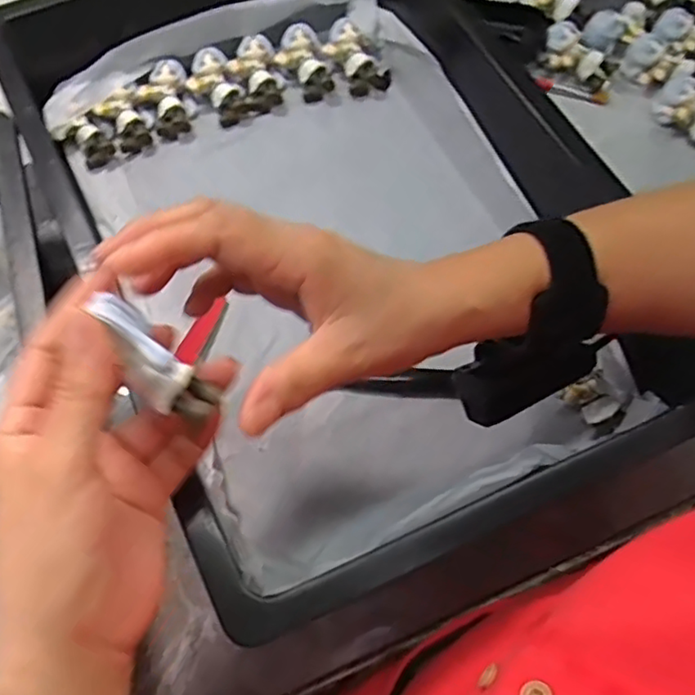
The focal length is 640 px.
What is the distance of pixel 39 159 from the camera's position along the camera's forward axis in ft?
1.238

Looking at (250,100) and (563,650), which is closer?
(563,650)

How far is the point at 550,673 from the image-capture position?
0.806 ft

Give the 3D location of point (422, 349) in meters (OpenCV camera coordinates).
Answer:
(0.030, 0.002, 0.283)

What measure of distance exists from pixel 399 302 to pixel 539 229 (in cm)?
9.7

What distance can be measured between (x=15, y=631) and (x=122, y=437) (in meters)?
0.092

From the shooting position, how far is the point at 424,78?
19.95 inches

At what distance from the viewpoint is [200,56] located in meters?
0.511

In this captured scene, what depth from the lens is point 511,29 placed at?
1.795 ft

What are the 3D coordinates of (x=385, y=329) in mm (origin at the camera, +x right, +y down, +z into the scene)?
(14, -7, 268)

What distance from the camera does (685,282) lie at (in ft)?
1.063

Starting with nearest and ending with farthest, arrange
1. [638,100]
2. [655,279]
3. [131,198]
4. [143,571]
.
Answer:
[143,571]
[655,279]
[131,198]
[638,100]

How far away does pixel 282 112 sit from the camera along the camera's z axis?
52.1 centimetres

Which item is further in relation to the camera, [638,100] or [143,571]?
[638,100]

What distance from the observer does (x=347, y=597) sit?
0.285m

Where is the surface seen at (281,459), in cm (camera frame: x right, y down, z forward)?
(-4.4, 7.3, 40.2)

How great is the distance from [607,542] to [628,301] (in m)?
0.164

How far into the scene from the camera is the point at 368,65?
526mm

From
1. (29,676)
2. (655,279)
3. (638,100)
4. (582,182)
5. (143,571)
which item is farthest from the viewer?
(638,100)

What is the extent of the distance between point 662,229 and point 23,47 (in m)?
0.435

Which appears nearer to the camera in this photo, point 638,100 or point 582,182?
point 582,182

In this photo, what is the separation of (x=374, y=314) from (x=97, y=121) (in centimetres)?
33.6

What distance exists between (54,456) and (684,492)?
1.272ft
